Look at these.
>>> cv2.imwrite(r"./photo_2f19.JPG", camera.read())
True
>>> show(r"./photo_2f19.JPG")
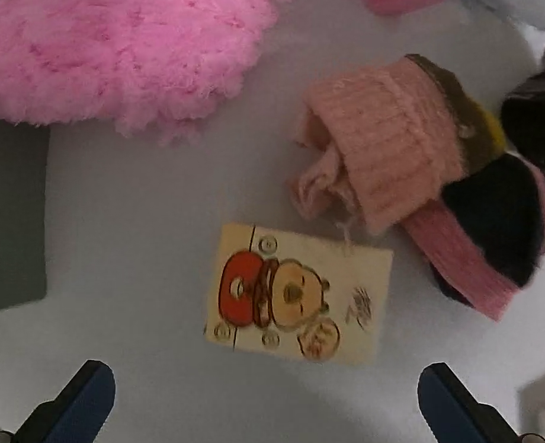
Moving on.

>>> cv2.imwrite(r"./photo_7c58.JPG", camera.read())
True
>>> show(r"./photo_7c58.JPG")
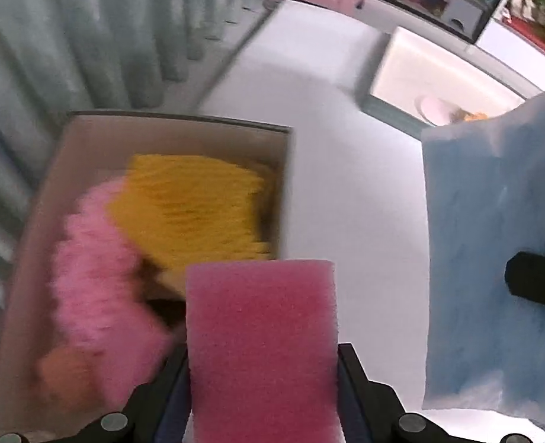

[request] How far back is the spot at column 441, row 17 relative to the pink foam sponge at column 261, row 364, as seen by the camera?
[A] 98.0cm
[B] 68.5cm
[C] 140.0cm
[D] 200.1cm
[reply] [C]
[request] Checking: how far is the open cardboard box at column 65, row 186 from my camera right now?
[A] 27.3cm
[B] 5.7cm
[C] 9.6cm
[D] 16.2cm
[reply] [A]
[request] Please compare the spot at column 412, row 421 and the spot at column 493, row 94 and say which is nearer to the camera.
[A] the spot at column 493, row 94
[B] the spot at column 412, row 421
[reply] [B]
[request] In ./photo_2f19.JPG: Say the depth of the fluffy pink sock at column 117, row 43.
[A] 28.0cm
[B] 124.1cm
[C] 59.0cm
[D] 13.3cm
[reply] [D]
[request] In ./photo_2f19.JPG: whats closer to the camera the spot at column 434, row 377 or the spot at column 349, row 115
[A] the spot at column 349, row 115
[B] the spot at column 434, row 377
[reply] [B]
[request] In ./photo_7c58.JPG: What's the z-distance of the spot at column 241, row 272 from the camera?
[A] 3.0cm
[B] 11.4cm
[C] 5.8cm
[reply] [B]
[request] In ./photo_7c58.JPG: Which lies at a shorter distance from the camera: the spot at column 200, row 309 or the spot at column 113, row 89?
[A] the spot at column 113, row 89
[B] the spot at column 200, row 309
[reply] [B]
